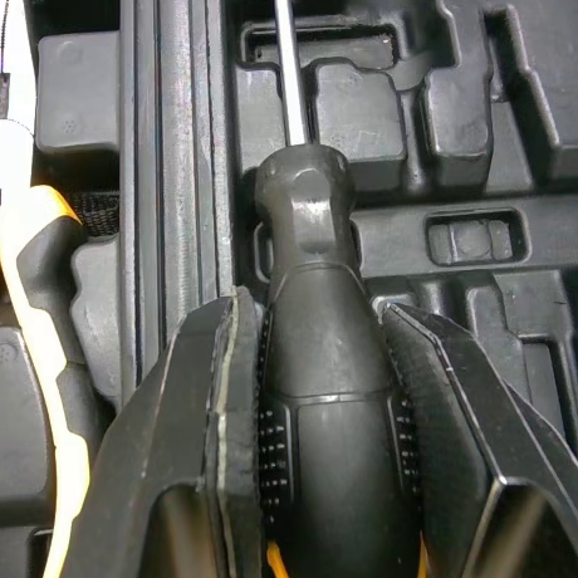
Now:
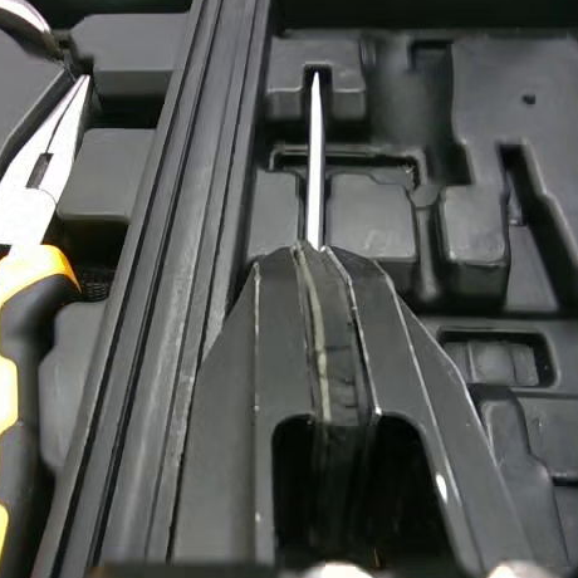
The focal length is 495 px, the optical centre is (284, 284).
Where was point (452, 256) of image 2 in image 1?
[439, 150]
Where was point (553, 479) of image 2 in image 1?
[522, 341]
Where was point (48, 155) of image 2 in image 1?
[5, 75]
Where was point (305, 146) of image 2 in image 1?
[274, 25]
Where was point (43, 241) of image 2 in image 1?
[33, 181]
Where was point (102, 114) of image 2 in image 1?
[44, 11]
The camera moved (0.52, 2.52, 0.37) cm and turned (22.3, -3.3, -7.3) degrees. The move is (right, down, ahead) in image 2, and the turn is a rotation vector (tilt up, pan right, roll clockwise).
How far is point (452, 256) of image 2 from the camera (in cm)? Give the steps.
In image 1: (439, 150)
Lens distortion: small
With the camera's turn undone = (439, 150) rotated by (-22.3, 3.3, 7.3) degrees = (471, 368)
Shift in y = 368 − 256 = 112 px
Pixels from centre = 368 − 284 = 84 px
Depth = (focal length × move down − pixels from centre × move ahead) ÷ shift = (495 × 2.52 − 84 × 0.37) ÷ 112 = (1247.4 − 31.08) ÷ 112 = 1216.32 ÷ 112 = 10.9 cm
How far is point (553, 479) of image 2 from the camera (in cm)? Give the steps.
In image 1: (522, 341)
Lens distortion: small
With the camera's turn undone = (522, 341) rotated by (-22.3, 3.3, 7.3) degrees = (573, 602)
Shift in y = 602 − 479 = 123 px
Pixels from centre = 602 − 284 = 318 px
Depth = (focal length × move down − pixels from centre × move ahead) ÷ shift = (495 × 2.52 − 318 × 0.37) ÷ 123 = (1247.4 − 117.66) ÷ 123 = 1129.74 ÷ 123 = 9.2 cm
